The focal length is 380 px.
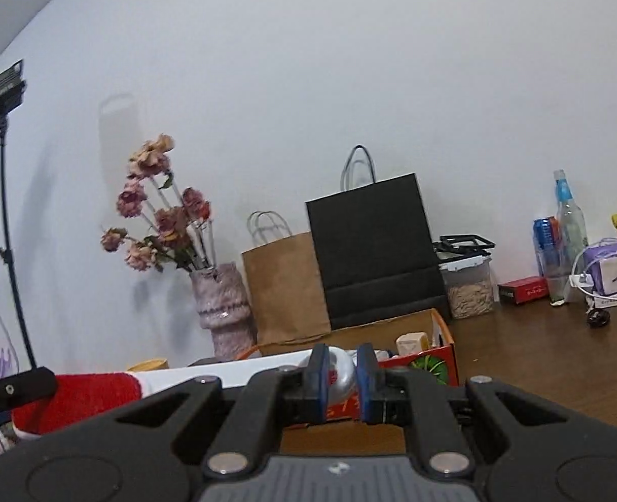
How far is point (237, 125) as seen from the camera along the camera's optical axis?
988 mm

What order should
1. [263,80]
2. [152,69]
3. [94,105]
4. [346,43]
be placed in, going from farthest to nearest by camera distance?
[94,105] → [152,69] → [263,80] → [346,43]

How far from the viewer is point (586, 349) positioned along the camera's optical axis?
386 mm

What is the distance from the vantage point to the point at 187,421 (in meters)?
0.070

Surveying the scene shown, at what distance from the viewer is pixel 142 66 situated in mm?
1094

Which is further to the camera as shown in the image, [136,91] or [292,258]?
[136,91]

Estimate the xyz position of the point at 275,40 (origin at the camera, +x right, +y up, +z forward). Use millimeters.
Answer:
(-104, 590, 945)

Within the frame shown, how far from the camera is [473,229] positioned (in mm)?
822

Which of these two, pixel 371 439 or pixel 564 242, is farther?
pixel 564 242

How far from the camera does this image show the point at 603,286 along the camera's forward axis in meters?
0.491

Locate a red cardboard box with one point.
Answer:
(421, 361)

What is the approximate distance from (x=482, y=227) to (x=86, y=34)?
1.649 metres

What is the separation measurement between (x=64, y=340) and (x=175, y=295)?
2.209 feet

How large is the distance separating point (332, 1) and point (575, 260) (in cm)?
89.8

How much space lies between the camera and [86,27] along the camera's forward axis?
47.30 inches

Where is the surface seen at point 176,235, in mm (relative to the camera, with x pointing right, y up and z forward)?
(-304, 37, 834)

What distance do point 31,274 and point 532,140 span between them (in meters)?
1.883

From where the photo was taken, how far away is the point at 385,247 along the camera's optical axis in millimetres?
778
